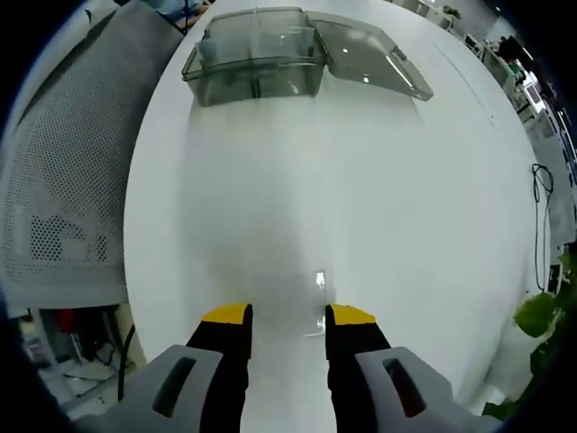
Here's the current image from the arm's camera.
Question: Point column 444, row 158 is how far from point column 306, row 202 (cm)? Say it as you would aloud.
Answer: sixteen centimetres

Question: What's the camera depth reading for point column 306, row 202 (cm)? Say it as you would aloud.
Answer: thirteen centimetres

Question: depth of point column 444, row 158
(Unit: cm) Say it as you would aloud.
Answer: fourteen centimetres

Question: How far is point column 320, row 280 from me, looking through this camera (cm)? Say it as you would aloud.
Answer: twelve centimetres

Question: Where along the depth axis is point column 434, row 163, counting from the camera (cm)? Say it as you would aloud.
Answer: fourteen centimetres

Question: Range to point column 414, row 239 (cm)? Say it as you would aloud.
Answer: thirteen centimetres

